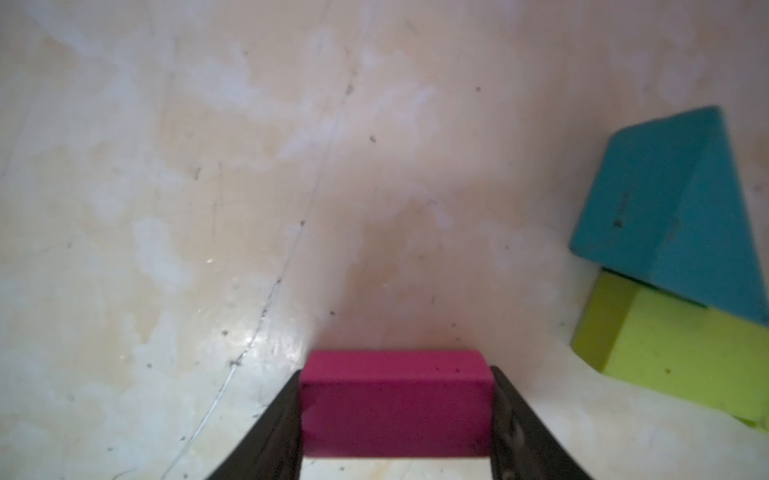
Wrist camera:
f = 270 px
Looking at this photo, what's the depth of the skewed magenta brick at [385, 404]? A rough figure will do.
Approximately 3 inches

